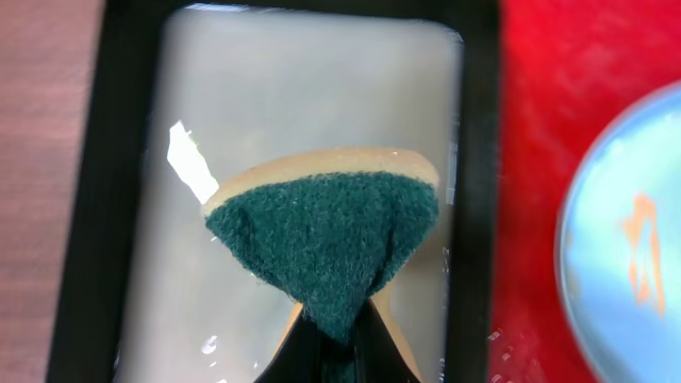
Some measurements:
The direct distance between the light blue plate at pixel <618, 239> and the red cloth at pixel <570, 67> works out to 0.098 metres.
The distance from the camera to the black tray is 0.167 metres.
